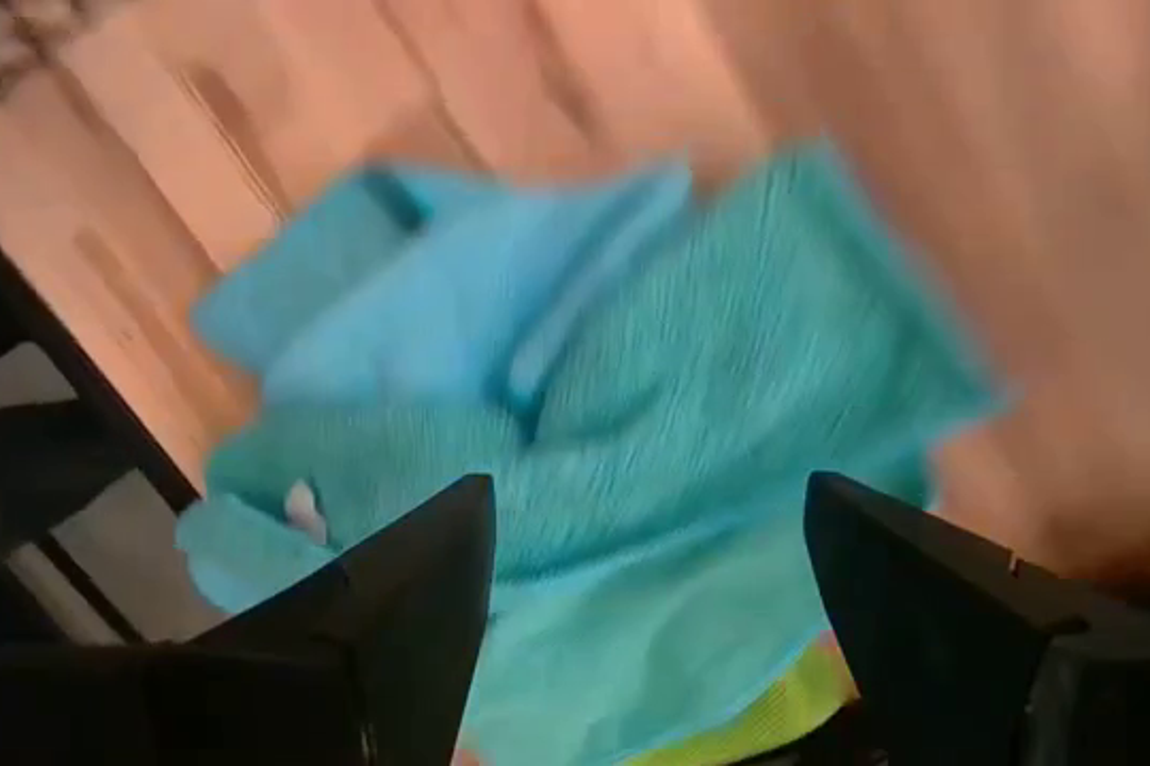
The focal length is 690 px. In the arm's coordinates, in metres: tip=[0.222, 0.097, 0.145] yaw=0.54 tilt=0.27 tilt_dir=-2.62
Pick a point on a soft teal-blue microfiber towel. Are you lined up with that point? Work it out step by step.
Soft teal-blue microfiber towel: pixel (763, 362)
Where the gripper would land: (723, 335)
Offset right in the image ≈ 0.011 m
Offset up in the image ≈ -0.008 m
Image right, in the arm's axes = (cos(yaw), sin(yaw)) = (cos(0.54), sin(0.54)) = (0.858, 0.514)
Image up, in the arm's axes = (-sin(yaw), cos(yaw)) = (-0.514, 0.858)
Move = offset right × image right + offset up × image up = 0.011 × (0.858, 0.514) + (-0.008) × (-0.514, 0.858) = (0.014, -0.001) m
Target = tip + move = (0.222, 0.097) + (0.014, -0.001) = (0.236, 0.096) m
Length of the move = √(0.014² + (-0.001)²) = 0.014 m
Lined up (within 0.02 m)? 0.014 < 0.02, so yes
